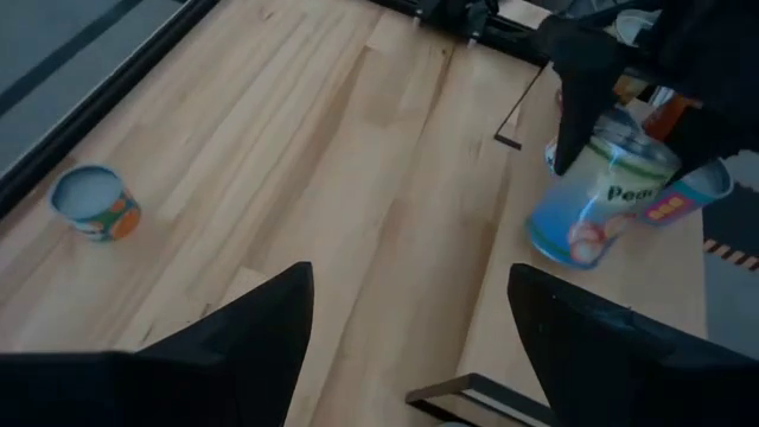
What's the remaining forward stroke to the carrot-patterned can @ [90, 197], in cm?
27.4
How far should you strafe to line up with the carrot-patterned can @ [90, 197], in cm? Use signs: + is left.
30.9
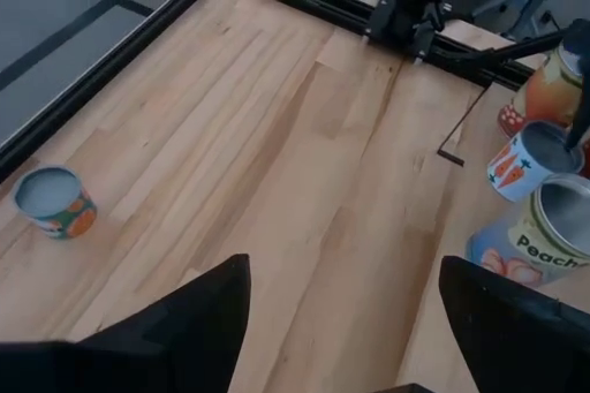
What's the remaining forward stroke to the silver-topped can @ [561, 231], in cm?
14.4
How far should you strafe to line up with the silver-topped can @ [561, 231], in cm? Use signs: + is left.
-16.2
